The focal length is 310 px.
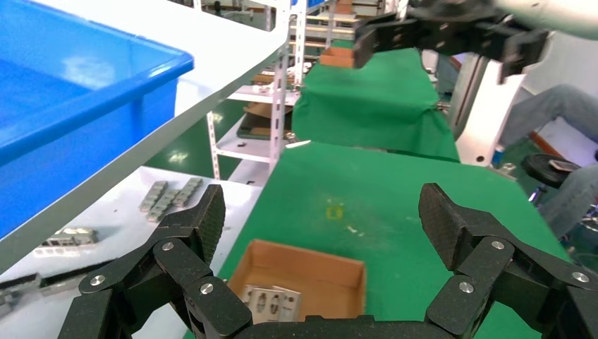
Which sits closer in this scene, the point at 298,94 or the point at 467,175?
the point at 467,175

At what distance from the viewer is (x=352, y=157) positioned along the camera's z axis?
31.63 inches

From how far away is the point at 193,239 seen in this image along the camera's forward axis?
117 millimetres

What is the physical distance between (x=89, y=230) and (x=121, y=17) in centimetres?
44.4

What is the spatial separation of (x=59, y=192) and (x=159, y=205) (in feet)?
1.913

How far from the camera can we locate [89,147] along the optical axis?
0.217 meters

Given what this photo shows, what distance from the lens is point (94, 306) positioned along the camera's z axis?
0.268ft

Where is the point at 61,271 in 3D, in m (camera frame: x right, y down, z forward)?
(-0.472, 0.195, 0.602)

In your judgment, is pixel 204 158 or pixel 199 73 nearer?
pixel 199 73

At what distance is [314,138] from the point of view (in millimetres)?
1317

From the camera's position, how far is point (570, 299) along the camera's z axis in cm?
8.4

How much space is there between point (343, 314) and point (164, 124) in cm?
34.9

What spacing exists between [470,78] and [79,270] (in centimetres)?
179.6

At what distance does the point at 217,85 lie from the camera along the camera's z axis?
1.313 feet

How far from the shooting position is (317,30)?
2333 mm

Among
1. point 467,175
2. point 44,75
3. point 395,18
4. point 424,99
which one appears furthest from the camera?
point 424,99

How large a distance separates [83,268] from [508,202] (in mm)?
913

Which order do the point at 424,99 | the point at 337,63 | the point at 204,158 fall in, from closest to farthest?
the point at 424,99 → the point at 337,63 → the point at 204,158

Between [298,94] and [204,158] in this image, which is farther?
[204,158]

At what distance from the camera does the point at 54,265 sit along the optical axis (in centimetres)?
61.4

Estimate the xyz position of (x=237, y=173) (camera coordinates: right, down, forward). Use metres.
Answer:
(-0.388, 0.000, 1.910)

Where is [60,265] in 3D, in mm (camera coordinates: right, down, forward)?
(-485, 186, 615)

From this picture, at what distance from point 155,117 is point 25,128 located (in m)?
0.131
